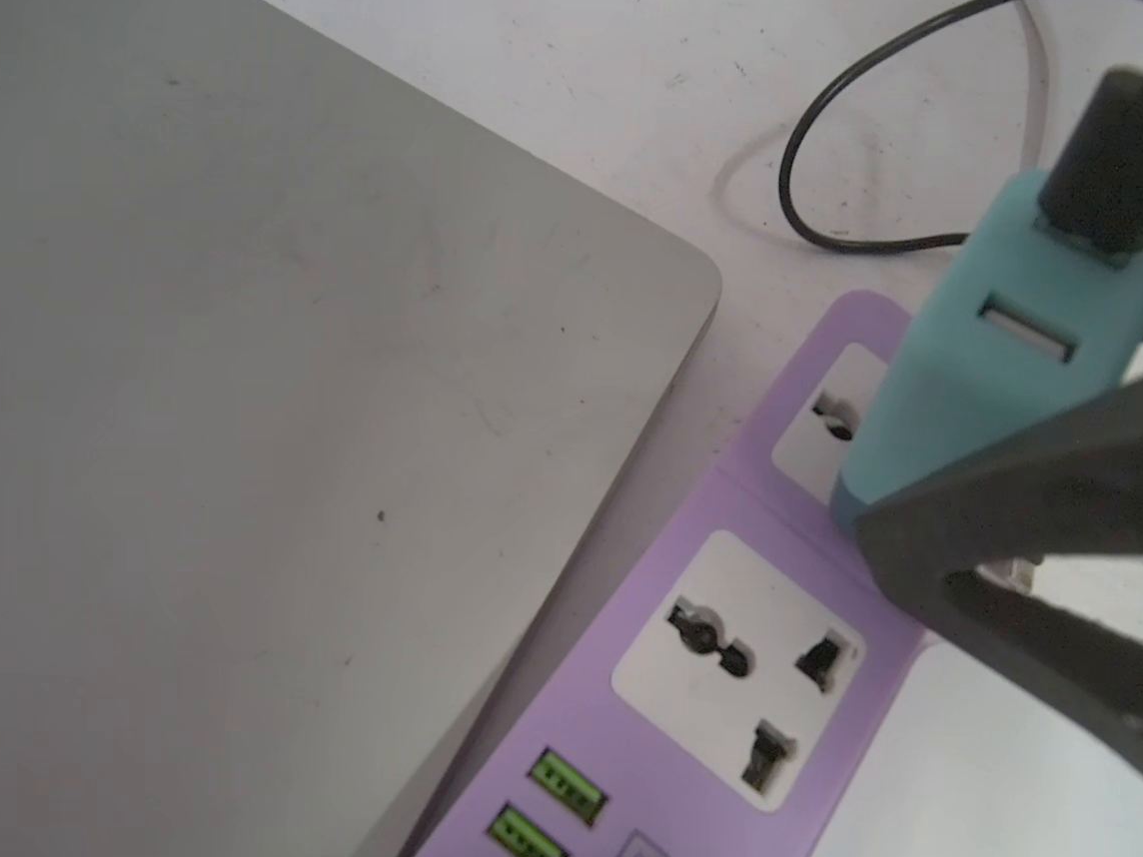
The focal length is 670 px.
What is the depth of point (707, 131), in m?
0.19
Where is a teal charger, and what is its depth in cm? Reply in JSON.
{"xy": [1028, 331], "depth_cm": 9.2}
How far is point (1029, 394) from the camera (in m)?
0.09
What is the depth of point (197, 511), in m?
0.13
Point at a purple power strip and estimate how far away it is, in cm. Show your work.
Position in the image: (675, 842)
Endpoints: (564, 660), (811, 847)
Apparent span = sqrt((811 - 564)**2 + (847 - 660)**2) = 310 px
True span ~ 4.6 cm
Depth = focal length * true span / apparent span = 670 * 4.6 / 310 = 9.9 cm
